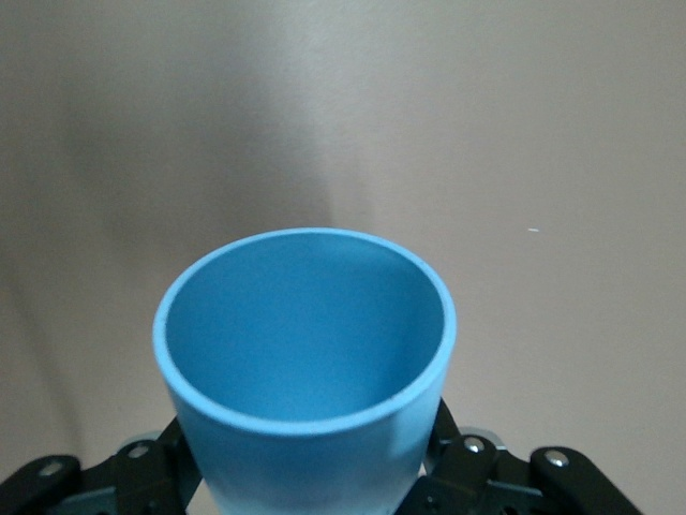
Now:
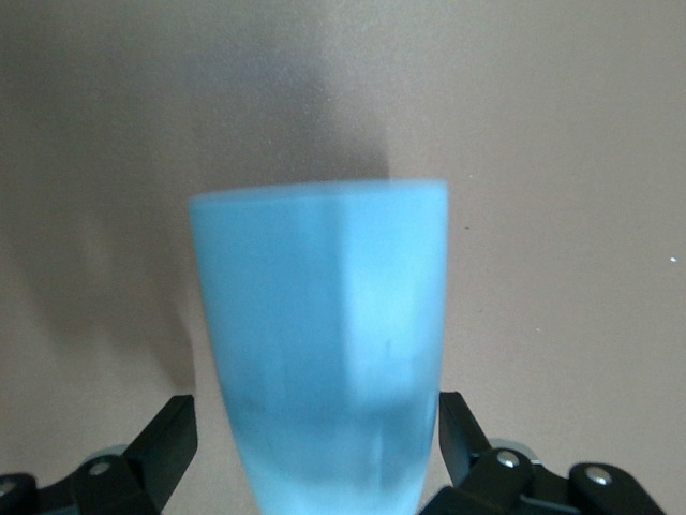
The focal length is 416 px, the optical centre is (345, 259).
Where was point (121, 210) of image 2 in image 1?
[116, 213]
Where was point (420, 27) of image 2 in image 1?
[319, 79]
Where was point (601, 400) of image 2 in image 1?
[482, 343]
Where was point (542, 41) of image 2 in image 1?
[409, 81]
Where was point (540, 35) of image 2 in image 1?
[408, 78]
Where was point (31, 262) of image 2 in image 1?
[56, 250]
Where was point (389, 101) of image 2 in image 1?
[299, 130]
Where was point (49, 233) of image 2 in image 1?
[68, 230]
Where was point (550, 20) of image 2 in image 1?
[414, 67]
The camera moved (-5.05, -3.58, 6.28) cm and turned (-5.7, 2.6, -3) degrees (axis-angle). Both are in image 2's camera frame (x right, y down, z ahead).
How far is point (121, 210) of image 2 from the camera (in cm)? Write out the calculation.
Match in image 1: (116, 213)
Lens distortion: small
With the camera's turn undone = (116, 213) rotated by (5.7, -2.6, 3) degrees = (90, 156)
Shift in y = 156 − 210 = -54 px
Pixels from centre = 156 − 259 = -103 px
Depth = (focal length × move down − pixels from centre × move ahead) ÷ shift = (416 × (-3.58) − (-103) × 6.28) ÷ (-54) = (-1489.28 − (-646.84)) ÷ (-54) = -842.44 ÷ (-54) = 15.6 cm
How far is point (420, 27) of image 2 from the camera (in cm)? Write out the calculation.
Match in image 1: (319, 79)
Lens distortion: small
With the camera's turn undone = (319, 79) rotated by (5.7, -2.6, 3) degrees = (309, 25)
Shift in x = 309 − 420 = -111 px
Pixels from centre = 309 − 345 = -36 px
Depth = (focal length × move right − pixels from centre × move ahead) ÷ shift = (416 × (-5.05) − (-36) × 6.28) ÷ (-111) = (-2100.8 − (-226.08)) ÷ (-111) = -1874.72 ÷ (-111) = 16.9 cm
